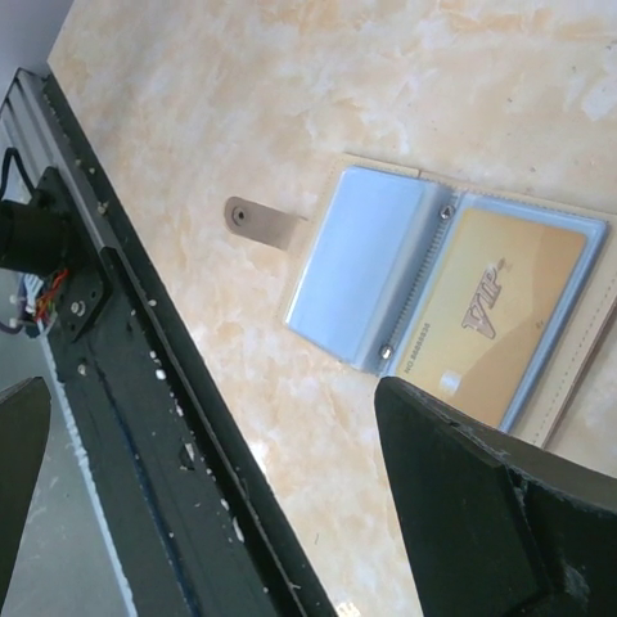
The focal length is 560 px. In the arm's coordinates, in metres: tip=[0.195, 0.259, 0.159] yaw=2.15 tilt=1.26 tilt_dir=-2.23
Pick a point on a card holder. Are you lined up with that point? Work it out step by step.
Card holder: at (455, 292)
Spot straight below the gripper: (447, 415)
Error right in the image ~ 0.013 m
Error up in the image ~ 0.053 m
Image right, in the arm's axes = (cos(yaw), sin(yaw)) = (cos(2.15), sin(2.15)) = (-0.547, 0.837)
Image up, in the arm's axes = (-sin(yaw), cos(yaw)) = (-0.837, -0.547)
Move = error right * image right + error up * image up = 0.013 * (-0.547, 0.837) + 0.053 * (-0.837, -0.547) = (-0.051, -0.018) m
Goal = tip + move = (0.195, 0.259) + (-0.051, -0.018) = (0.144, 0.241) m
Length of the move = sqrt((-0.051)**2 + (-0.018)**2) = 0.054 m
Lined up (within 0.02 m)? 0.054 >= 0.02, so no
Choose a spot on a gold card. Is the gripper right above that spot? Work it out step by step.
Gold card: at (504, 270)
Spot straight below the gripper: (447, 415)
Error right in the image ~ 0.034 m
Error up in the image ~ 0.058 m
Image right, in the arm's axes = (cos(yaw), sin(yaw)) = (cos(2.15), sin(2.15)) = (-0.547, 0.837)
Image up, in the arm's axes = (-sin(yaw), cos(yaw)) = (-0.837, -0.547)
Move = error right * image right + error up * image up = 0.034 * (-0.547, 0.837) + 0.058 * (-0.837, -0.547) = (-0.067, -0.003) m
Goal = tip + move = (0.195, 0.259) + (-0.067, -0.003) = (0.128, 0.256) m
Length of the move = sqrt((-0.067)**2 + (-0.003)**2) = 0.067 m
Lined up (within 0.02 m)? 0.067 >= 0.02, so no
